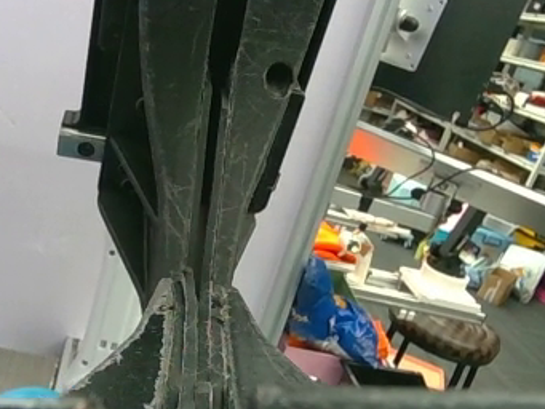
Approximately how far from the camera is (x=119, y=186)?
19.7cm

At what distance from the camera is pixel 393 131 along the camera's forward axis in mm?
1048

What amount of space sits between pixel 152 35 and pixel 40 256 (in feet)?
2.49

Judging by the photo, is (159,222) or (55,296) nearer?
(159,222)

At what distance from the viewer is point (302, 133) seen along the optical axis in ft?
2.85

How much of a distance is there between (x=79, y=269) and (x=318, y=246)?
0.69 m

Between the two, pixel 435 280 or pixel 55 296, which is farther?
pixel 435 280

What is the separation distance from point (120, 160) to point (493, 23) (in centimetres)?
87.1

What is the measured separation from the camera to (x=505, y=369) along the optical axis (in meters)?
3.37

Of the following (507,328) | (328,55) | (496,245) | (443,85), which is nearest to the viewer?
(328,55)

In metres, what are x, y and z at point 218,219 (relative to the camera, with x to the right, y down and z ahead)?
(-0.014, 0.004, 0.163)

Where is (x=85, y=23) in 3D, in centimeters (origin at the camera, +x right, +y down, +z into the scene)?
(-23.1, -22.4, 76.1)

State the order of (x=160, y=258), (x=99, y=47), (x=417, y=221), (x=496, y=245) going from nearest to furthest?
(x=160, y=258)
(x=99, y=47)
(x=417, y=221)
(x=496, y=245)

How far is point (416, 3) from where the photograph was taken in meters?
0.96

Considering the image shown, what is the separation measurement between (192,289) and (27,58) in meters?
0.70

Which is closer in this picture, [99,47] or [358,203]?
[99,47]

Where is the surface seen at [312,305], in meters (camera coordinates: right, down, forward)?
(0.057, 0.149, 0.928)

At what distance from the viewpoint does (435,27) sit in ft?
3.14

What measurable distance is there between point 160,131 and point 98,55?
0.163 feet

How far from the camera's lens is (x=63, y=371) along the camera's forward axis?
838 millimetres

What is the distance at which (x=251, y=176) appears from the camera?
16.8 centimetres

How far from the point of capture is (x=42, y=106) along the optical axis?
78.4 cm

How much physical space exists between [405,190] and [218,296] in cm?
97.6
